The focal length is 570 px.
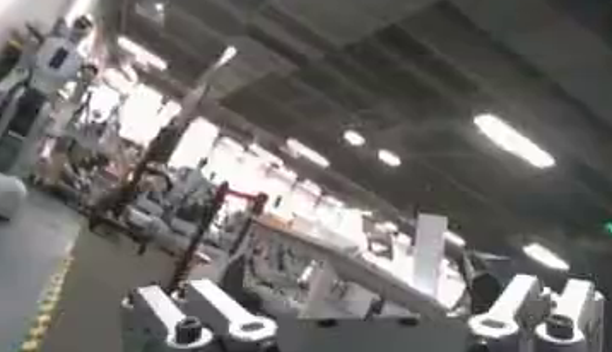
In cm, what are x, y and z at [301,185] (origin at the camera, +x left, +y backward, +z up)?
(5.0, -836.2, -12.5)

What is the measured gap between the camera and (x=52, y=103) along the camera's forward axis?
5293mm

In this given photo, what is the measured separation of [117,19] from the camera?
9.400 meters

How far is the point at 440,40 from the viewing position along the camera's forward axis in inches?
228.40

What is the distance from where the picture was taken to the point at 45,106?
5133 mm

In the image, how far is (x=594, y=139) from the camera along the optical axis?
603.2cm

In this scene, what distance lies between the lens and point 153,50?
360.37 inches

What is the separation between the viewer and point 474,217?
29.814 ft

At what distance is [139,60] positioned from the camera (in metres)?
9.093

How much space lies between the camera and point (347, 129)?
30.038 ft
